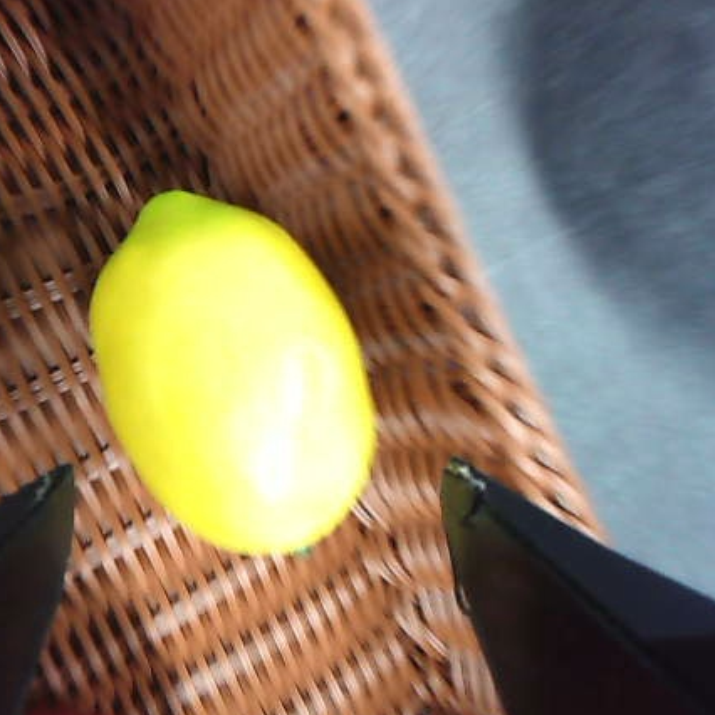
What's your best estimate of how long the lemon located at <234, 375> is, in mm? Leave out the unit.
78

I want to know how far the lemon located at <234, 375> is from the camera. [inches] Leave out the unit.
5.8

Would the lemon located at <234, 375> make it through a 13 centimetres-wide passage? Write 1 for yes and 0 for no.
1

